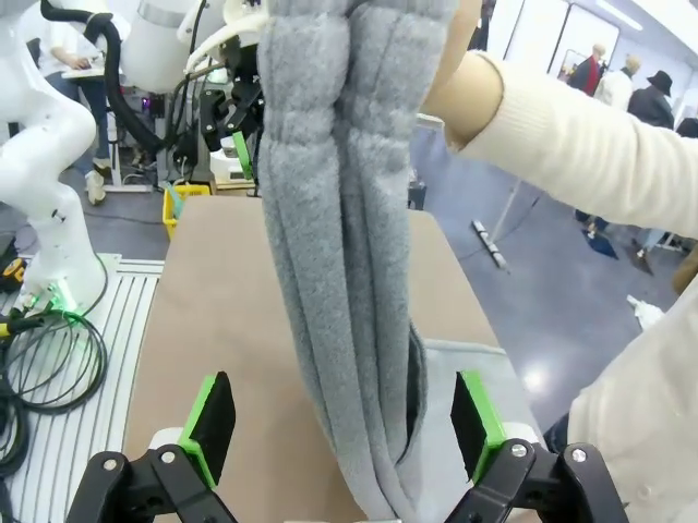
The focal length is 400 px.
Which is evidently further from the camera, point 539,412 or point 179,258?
point 539,412

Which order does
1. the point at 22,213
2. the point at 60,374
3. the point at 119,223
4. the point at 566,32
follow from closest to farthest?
the point at 22,213
the point at 60,374
the point at 119,223
the point at 566,32

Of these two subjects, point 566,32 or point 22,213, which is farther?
point 566,32

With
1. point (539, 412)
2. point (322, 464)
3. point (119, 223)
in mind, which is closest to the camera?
point (322, 464)

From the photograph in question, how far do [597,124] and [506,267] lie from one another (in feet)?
7.553

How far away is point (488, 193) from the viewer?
3.232 meters

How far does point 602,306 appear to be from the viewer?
2303 mm

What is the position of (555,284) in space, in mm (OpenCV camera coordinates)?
(1365, 76, 2389)

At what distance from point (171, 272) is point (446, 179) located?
2.974 m

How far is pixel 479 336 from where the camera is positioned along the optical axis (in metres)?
0.674

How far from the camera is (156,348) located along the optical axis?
0.527 m

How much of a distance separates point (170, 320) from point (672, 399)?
72.9 centimetres

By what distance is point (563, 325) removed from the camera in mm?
2094

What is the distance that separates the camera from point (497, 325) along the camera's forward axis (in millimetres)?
1999

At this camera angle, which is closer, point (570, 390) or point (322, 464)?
point (322, 464)

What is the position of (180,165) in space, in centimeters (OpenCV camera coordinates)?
(-102.7, -65.7, 218.7)

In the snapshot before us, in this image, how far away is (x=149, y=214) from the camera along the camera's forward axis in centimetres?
213.7

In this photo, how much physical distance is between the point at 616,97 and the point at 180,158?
11.876 feet

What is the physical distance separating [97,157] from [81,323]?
2203 millimetres

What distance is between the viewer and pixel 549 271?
2.498 metres

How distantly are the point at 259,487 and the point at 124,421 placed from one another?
310mm

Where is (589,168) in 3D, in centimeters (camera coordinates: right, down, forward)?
(19.5, -8.6, 27.4)

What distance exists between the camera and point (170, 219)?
203.7cm
